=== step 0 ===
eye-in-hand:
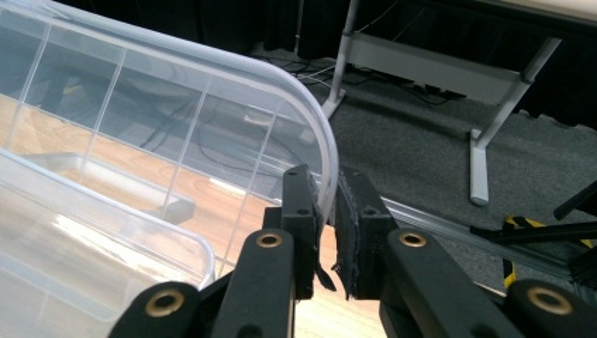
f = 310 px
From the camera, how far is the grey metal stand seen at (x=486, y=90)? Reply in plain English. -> In this image, the depth of the grey metal stand seen at (x=486, y=90) is roughly 134 cm.
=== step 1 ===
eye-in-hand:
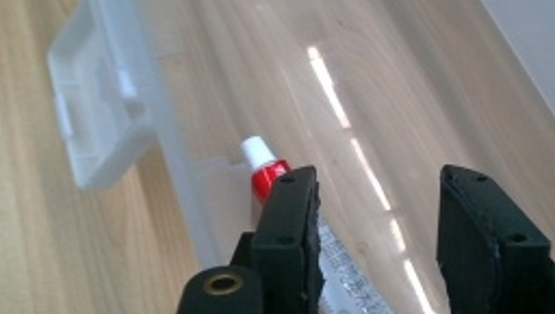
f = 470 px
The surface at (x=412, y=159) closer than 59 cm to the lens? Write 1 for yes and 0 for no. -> 1
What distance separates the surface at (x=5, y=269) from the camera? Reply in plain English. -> The surface at (x=5, y=269) appears at a camera distance of 22 cm.
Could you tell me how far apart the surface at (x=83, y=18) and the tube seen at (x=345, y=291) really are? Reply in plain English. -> Straight-line distance, the surface at (x=83, y=18) to the tube seen at (x=345, y=291): 16 cm.
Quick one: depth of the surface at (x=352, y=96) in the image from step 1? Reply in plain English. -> The camera sees the surface at (x=352, y=96) in the image from step 1 at a depth of 27 cm.
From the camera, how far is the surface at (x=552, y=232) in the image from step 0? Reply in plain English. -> Seen from the camera, the surface at (x=552, y=232) in the image from step 0 lies at a depth of 99 cm.
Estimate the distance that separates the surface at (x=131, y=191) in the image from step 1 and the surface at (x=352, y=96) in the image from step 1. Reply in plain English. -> A straight line from the surface at (x=131, y=191) in the image from step 1 to the surface at (x=352, y=96) in the image from step 1 would be 13 cm long.
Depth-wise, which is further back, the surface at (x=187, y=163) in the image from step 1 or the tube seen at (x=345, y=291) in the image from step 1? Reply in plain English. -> Between the surface at (x=187, y=163) in the image from step 1 and the tube seen at (x=345, y=291) in the image from step 1, the one lying at greater depth is the tube seen at (x=345, y=291) in the image from step 1.
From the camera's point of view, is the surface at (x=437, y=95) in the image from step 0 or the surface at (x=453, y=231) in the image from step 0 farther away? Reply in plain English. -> When the surface at (x=453, y=231) in the image from step 0 and the surface at (x=437, y=95) in the image from step 0 are compared by camera distance, the farther is the surface at (x=437, y=95) in the image from step 0.
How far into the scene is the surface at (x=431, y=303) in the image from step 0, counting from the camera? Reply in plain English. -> The distance from the camera to the surface at (x=431, y=303) in the image from step 0 is 5 cm.
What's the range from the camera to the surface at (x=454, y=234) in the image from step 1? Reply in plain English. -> The picture puts the surface at (x=454, y=234) in the image from step 1 at a depth of 9 cm.
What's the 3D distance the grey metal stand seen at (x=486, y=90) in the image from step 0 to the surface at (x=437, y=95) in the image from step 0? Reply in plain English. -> The Euclidean distance from the grey metal stand seen at (x=486, y=90) in the image from step 0 to the surface at (x=437, y=95) in the image from step 0 measures 47 cm.
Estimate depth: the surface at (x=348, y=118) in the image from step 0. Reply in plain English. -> As far as I can tell, the surface at (x=348, y=118) in the image from step 0 is 157 cm from the camera.
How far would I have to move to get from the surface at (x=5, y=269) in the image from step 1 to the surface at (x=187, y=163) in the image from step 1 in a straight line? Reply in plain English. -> Measured in 3D, the distance from the surface at (x=5, y=269) in the image from step 1 to the surface at (x=187, y=163) in the image from step 1 is 13 cm.
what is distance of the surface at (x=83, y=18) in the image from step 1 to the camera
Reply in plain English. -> As far as I can tell, the surface at (x=83, y=18) in the image from step 1 is 20 cm from the camera.
